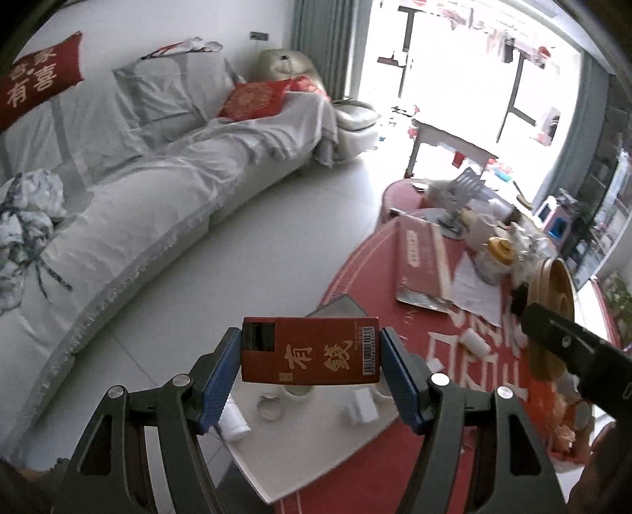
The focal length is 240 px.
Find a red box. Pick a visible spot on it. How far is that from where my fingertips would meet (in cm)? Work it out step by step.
Where the fingertips would meet: at (309, 333), depth ≈ 13.1 cm
Red box: at (281, 350), depth ≈ 11.1 cm
Forward = object depth - fingertip depth = 11.1 - 13.1 = -2.0 cm
Right of the fingertips ≈ -1.3 cm
Down from the fingertips ≈ 0.3 cm
Distance = sqrt(forward^2 + right^2 + down^2) = sqrt((-2.0)^2 + (-1.3)^2 + 0.3^2) = 2.4 cm
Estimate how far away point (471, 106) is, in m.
2.424
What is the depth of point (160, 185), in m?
0.673
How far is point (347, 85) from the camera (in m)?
1.954
